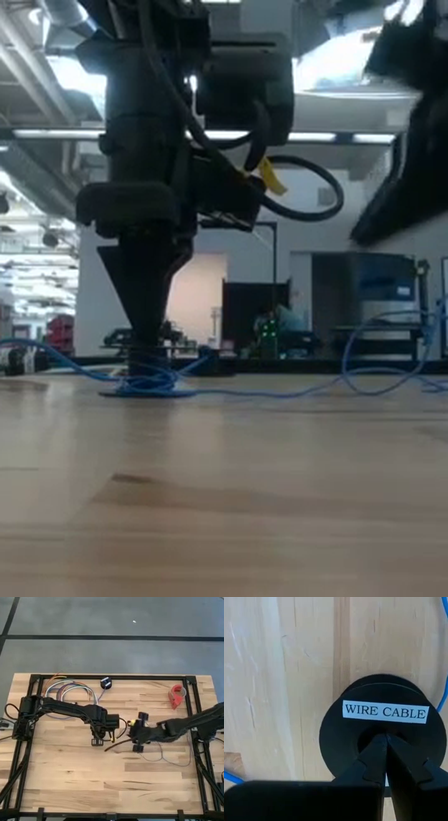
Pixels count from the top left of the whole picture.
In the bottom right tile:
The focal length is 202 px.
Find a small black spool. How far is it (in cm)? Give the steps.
Position in the image: (340, 737)
Edge pixels: (319, 729), (440, 716)
Apparent size = sqrt((440 - 319)^2 + (729 - 716)^2) = 122 px
Physical size: about 6.7 cm
Depth = focal length * physical size / apparent size = 202 * 6.7 / 122 = 11.1 cm
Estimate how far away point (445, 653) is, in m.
0.123
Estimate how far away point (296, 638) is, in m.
0.127
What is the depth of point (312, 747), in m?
0.149
